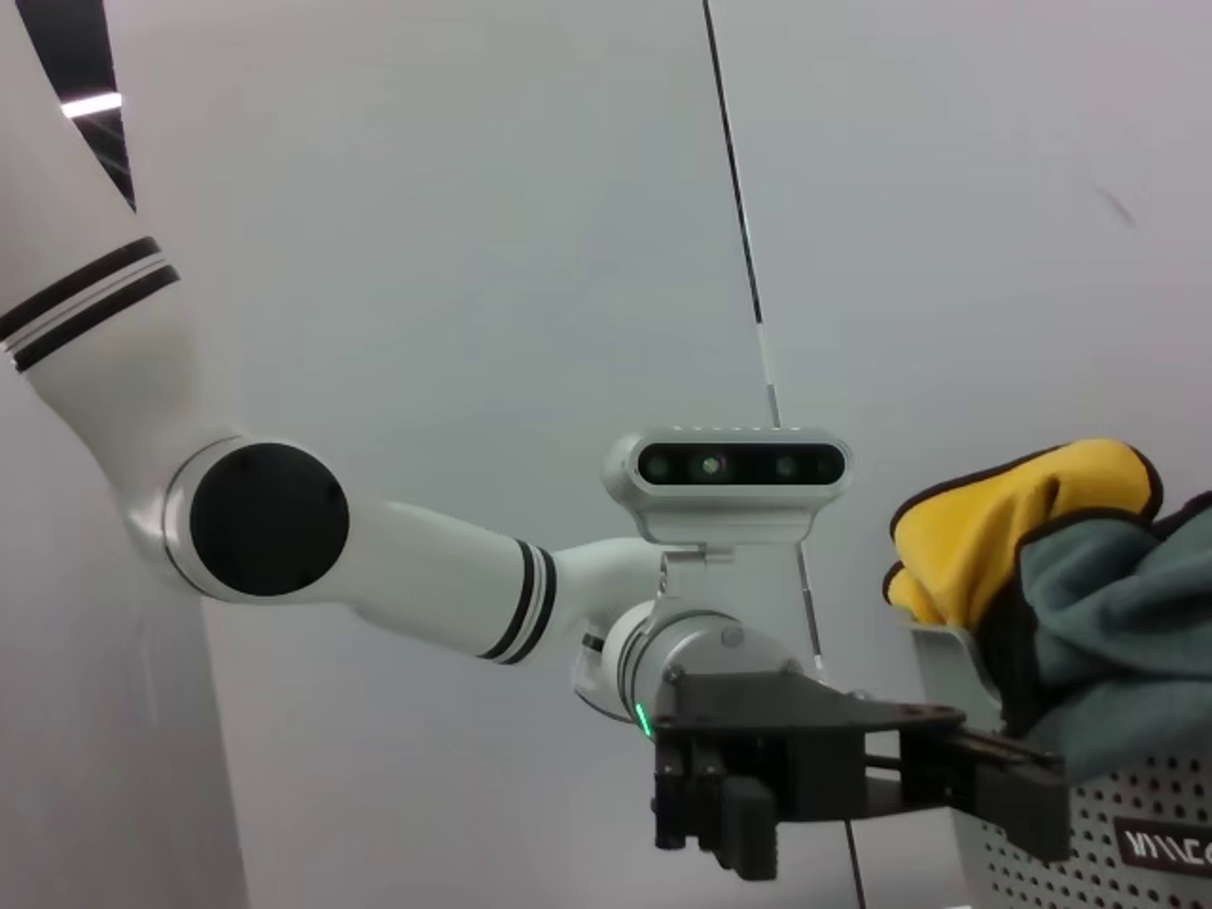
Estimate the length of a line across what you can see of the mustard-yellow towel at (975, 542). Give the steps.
Real span ≈ 14.8 cm
Edges: (887, 597), (1130, 447)
Span in the image = √((1130 − 887)² + (597 − 447)²) = 286 px
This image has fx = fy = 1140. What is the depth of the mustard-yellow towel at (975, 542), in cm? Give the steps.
Distance from the camera = focal length × real span / span in the image = 1140 × 14.8 / 286 = 59.0 cm
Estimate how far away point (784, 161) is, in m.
0.74
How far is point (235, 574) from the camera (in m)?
0.44
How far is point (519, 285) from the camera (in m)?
0.76
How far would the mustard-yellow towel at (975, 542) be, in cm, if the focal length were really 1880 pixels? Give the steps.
Distance from the camera = focal length × real span / span in the image = 1880 × 14.8 / 286 = 97.3 cm
